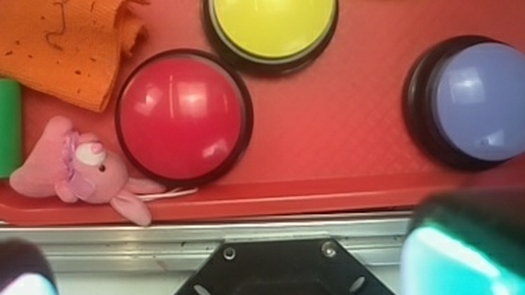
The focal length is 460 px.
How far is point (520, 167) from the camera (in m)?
0.283
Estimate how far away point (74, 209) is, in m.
0.283
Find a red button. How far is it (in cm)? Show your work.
Position in the image: (184, 116)
Endpoints: (134, 73), (233, 165)
Apparent size = √((233 − 134)² + (165 − 73)²) = 135 px
True size ≈ 8.1 cm
Distance from the camera = focal length × true size ÷ apparent size = 460 × 8.1 ÷ 135 = 27.6 cm
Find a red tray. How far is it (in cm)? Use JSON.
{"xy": [371, 166], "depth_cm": 29.6}
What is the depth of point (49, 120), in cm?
29.7
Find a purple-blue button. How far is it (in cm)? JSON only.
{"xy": [486, 99], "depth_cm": 26.6}
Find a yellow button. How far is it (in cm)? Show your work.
Position in the image: (272, 2)
Endpoints: (206, 4), (337, 4)
Apparent size = 337 − 206 = 131 px
True size ≈ 8.0 cm
Distance from the camera = focal length × true size ÷ apparent size = 460 × 8.0 ÷ 131 = 28.1 cm
